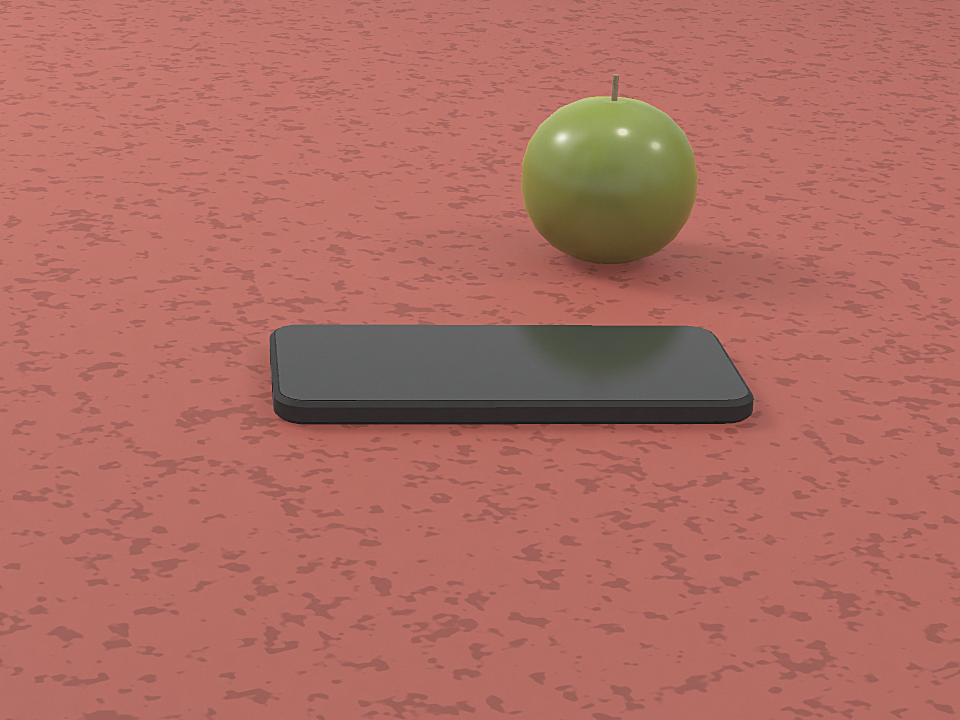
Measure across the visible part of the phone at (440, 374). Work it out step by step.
Physical span ≈ 15.6 cm
Edges: (271, 374), (739, 374)
Span in the image = 739 - 271 = 468 px
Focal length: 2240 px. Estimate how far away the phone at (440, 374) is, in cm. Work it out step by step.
Depth = focal length × physical span / span in the image = 2240 × 15.6 / 468 = 74.7 cm
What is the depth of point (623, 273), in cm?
87.6
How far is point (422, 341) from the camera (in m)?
0.769
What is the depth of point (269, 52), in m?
1.213
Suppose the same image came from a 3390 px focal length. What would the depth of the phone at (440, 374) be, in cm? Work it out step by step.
Depth = focal length × physical span / span in the image = 3390 × 15.6 / 468 = 113.0 cm
